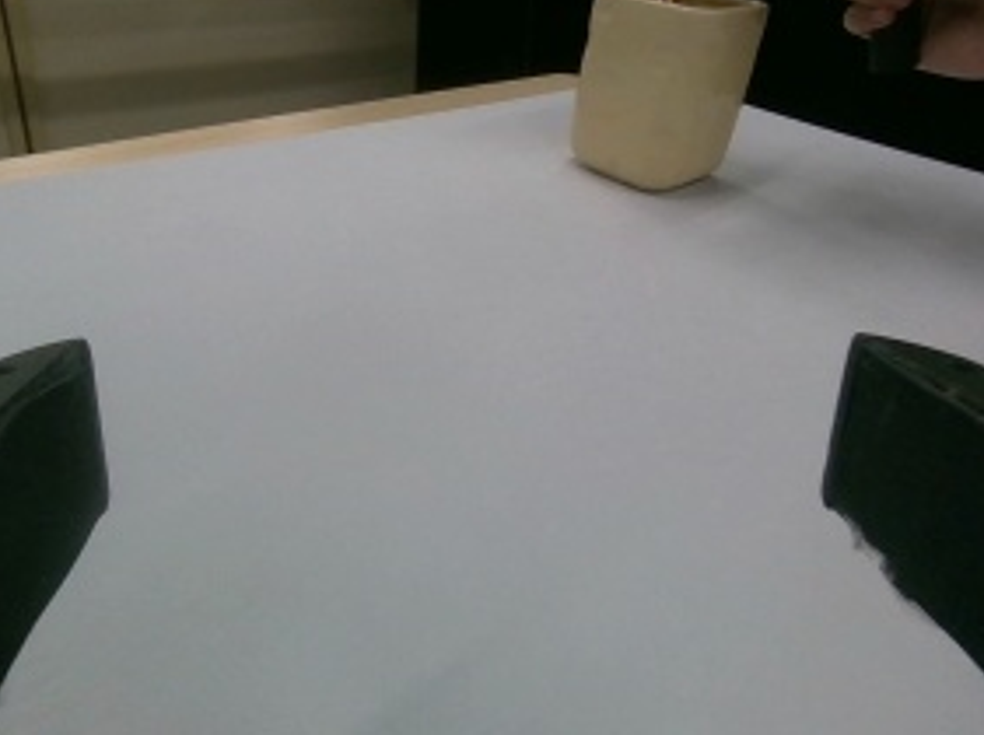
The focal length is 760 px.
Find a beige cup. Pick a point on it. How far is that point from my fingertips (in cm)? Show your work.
Where the fingertips would meet: at (454, 367), depth: about 11.4 cm
Beige cup: at (670, 50), depth: about 42.8 cm
Ahead = object depth - fingertip depth = 42.8 - 11.4 = 31.4 cm
Right of the fingertips: about 14.9 cm
Down from the fingertips: about -15.8 cm
Total distance = sqrt(ahead^2 + right^2 + down^2) = sqrt(31.4^2 + 14.9^2 + (-15.8)^2) = 38.2 cm
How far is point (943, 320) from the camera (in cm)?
36.2
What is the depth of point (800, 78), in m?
1.096
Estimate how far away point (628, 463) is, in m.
0.261
